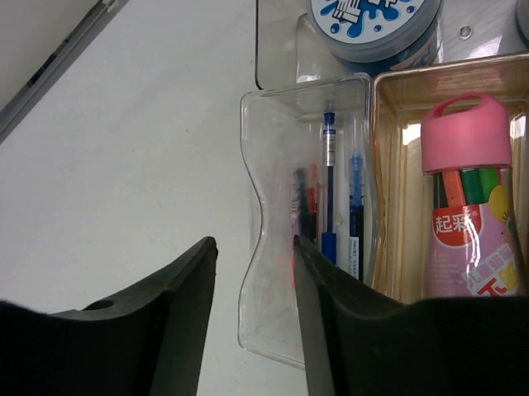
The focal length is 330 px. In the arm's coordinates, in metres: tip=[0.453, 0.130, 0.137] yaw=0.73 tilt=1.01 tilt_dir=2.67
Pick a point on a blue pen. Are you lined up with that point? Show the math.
Blue pen: at (329, 132)
Going straight down, the gripper lands at: (327, 231)
Error right in the image ≈ 0.005 m
Error up in the image ≈ 0.070 m
Image right, in the arm's axes = (cos(yaw), sin(yaw)) = (cos(0.73), sin(0.73)) = (0.745, 0.667)
Image up, in the arm's axes = (-sin(yaw), cos(yaw)) = (-0.667, 0.745)
Move = error right * image right + error up * image up = 0.005 * (0.745, 0.667) + 0.070 * (-0.667, 0.745) = (-0.043, 0.055) m
Goal = tip + move = (0.453, 0.130) + (-0.043, 0.055) = (0.410, 0.185) m
Length of the move = sqrt((-0.043)^2 + 0.055^2) = 0.070 m
Lined up (within 0.02 m)? 0.070 >= 0.02, so no
